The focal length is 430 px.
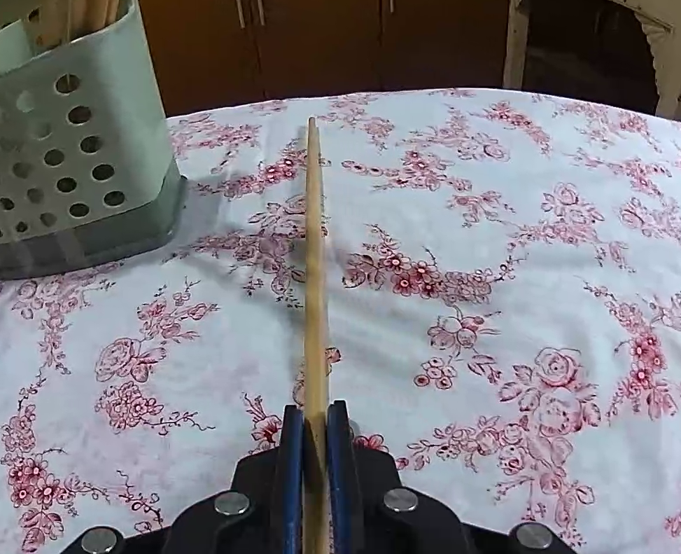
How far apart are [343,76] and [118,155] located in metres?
1.275

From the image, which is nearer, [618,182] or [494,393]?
[494,393]

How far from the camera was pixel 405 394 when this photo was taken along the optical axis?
0.448 feet

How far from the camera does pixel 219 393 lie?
138 mm

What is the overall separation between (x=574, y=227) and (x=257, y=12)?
4.023 feet

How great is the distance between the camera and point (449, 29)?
1177 millimetres

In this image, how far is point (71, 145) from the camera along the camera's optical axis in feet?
0.481

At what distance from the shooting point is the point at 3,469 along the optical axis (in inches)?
4.43

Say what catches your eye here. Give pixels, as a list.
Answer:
- cream wooden sideboard (636,3)

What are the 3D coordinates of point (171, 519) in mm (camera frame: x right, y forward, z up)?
(-50, 107, -72)

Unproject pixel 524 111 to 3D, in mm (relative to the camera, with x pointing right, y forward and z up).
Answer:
(140, 290, 126)

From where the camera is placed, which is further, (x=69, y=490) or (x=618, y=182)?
(x=618, y=182)

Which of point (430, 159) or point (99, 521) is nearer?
point (99, 521)

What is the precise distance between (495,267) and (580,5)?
147.6cm

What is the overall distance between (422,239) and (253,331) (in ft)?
0.279

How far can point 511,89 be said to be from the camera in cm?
124.5

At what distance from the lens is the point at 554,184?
0.224m

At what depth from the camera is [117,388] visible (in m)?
0.139
